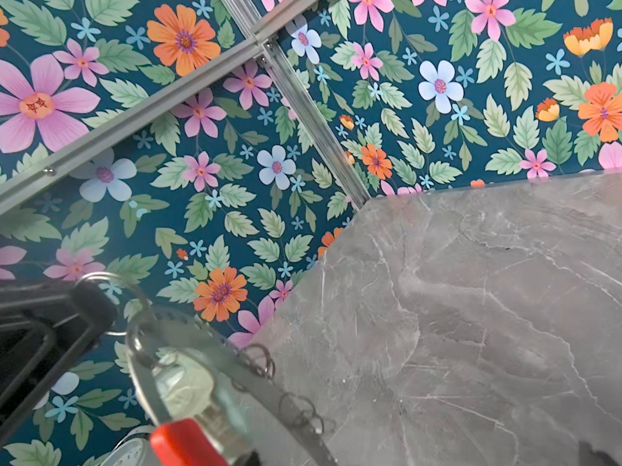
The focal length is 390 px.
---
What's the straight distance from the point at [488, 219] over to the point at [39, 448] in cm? 75.6 cm.
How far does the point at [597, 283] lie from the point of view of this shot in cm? 36.8 cm.
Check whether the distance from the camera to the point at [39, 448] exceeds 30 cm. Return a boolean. True
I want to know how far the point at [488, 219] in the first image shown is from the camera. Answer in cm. 58.2 cm.
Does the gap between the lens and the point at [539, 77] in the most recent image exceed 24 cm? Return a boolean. True
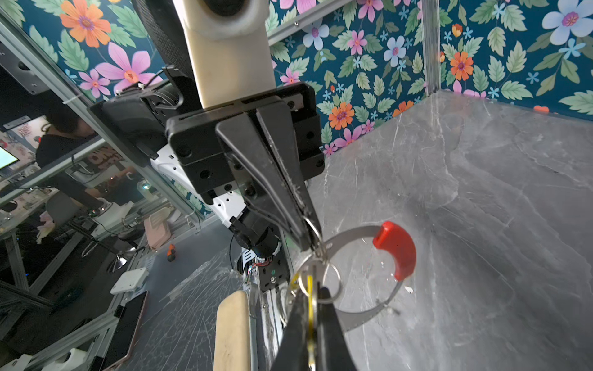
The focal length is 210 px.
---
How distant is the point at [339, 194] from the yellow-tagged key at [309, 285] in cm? 51.4 cm.
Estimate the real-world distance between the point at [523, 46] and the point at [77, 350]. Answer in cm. 137.4 cm.
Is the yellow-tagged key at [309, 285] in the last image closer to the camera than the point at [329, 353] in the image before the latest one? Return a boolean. True
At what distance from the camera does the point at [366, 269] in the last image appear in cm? 41.2 cm.
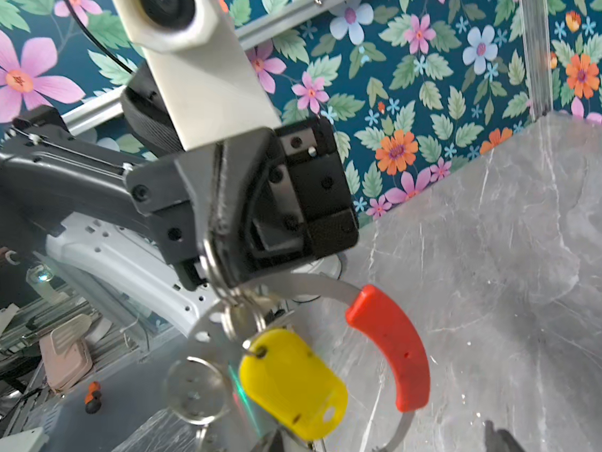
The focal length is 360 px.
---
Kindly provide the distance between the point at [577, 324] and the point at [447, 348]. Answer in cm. 16.3 cm.
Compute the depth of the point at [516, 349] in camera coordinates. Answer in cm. 39.5 cm.
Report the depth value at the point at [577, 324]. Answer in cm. 37.6 cm.
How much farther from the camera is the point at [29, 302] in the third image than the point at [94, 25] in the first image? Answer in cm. 46.6 cm.
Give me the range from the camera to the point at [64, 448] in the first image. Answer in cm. 72.6 cm.
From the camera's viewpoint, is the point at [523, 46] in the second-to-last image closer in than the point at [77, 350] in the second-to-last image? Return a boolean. True
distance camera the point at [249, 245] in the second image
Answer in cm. 47.1 cm.
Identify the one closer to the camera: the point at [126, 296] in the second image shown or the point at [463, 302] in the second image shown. The point at [463, 302] in the second image shown.
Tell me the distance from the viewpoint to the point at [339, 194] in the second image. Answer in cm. 58.9 cm.
